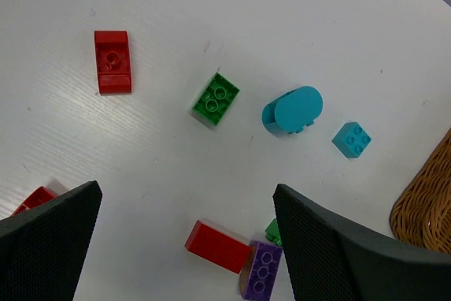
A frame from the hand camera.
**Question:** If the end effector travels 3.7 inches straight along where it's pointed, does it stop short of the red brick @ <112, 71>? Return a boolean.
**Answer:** True

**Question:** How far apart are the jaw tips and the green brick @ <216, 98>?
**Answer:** Around 7.4 inches.

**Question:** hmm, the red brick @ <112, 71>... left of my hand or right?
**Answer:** Left.

